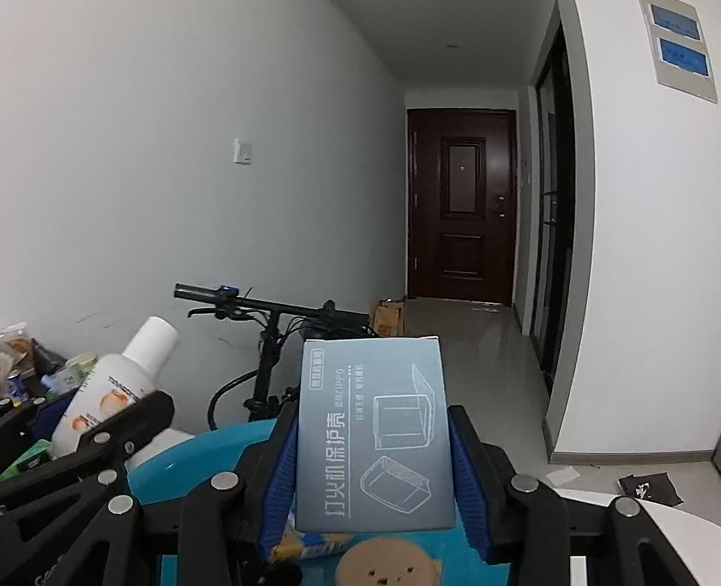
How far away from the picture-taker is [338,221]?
7.063ft

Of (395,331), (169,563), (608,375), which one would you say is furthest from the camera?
(395,331)

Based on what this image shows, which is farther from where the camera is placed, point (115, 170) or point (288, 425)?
point (115, 170)

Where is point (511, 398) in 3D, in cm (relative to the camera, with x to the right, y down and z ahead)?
(89.5, 61.1, 194.8)

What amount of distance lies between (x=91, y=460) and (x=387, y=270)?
10.811 ft

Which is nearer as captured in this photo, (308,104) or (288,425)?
(288,425)

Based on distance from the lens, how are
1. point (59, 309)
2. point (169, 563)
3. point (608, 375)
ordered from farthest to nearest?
point (608, 375) → point (59, 309) → point (169, 563)

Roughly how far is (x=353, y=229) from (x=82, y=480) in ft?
7.90

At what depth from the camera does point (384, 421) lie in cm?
10.3

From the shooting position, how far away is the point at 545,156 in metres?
2.43

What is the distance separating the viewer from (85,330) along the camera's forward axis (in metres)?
0.67

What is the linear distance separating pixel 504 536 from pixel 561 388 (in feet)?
5.37

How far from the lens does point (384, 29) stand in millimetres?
2219

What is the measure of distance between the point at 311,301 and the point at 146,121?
1.27 metres

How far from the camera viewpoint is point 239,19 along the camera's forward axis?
3.395 ft

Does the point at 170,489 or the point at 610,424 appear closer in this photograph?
the point at 170,489

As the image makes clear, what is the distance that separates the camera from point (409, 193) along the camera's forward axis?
396.0 centimetres

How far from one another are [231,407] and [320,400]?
128.3cm

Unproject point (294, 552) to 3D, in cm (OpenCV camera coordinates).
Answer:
(-5.6, 21.0, 23.8)

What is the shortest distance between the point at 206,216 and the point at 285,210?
52.2cm

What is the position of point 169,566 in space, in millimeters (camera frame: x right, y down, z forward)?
(-169, 231, 212)

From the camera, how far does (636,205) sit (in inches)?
40.37

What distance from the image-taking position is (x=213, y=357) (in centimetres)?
115.8
